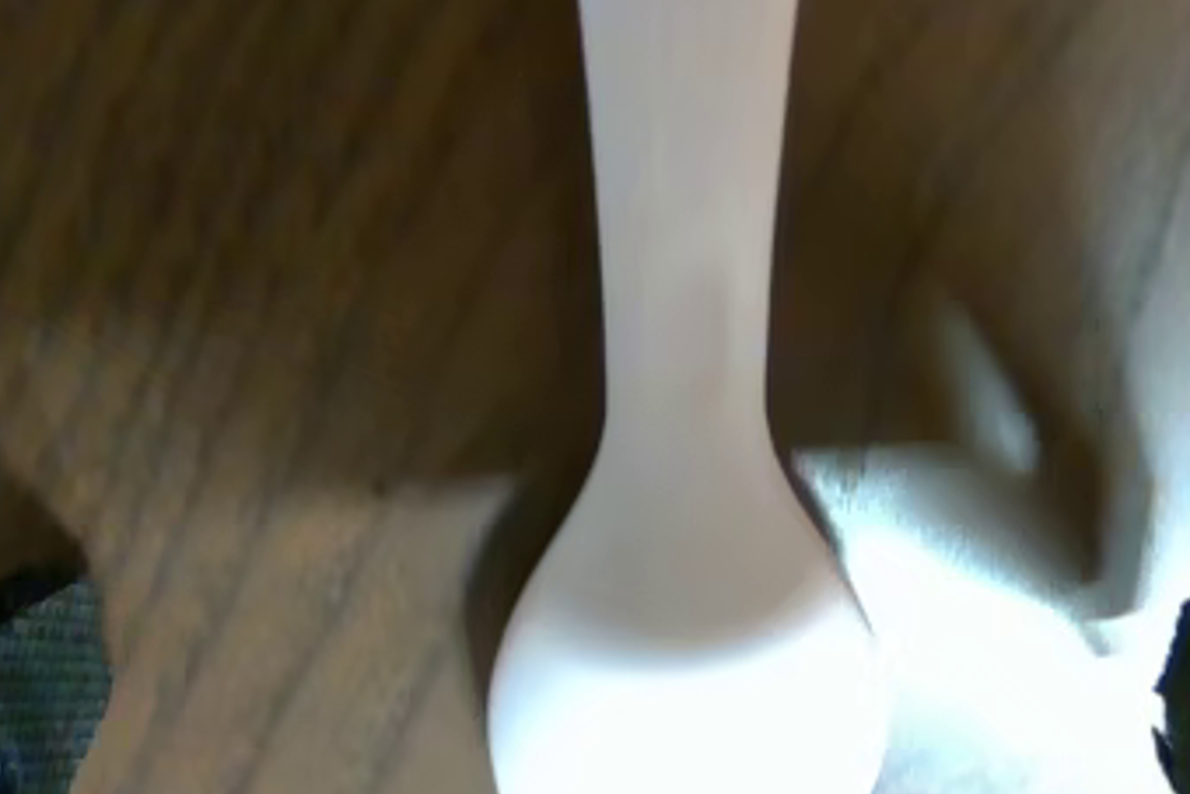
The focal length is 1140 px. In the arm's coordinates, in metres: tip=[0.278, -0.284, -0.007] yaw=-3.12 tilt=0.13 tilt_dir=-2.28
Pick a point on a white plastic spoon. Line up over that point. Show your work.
White plastic spoon: at (691, 697)
Where the gripper would land: (620, 670)
Offset right in the picture ≈ 0.005 m
Offset up in the picture ≈ 0.001 m
Picture right, in the arm's axes = (cos(yaw), sin(yaw)) = (cos(-3.12), sin(-3.12)) = (-1.000, -0.022)
Picture up, in the arm's axes = (-sin(yaw), cos(yaw)) = (0.022, -1.000)
Move = offset right × picture right + offset up × picture up = 0.005 × (-1.000, -0.022) + 0.001 × (0.022, -1.000) = (-0.005, -0.001) m
Target = tip + move = (0.278, -0.284) + (-0.005, -0.001) = (0.273, -0.285) m
Length of the move = √((-0.005)² + (-0.001)²) = 0.005 m
Lined up before moving (within 0.02 m)? 0.005 < 0.02, so yes
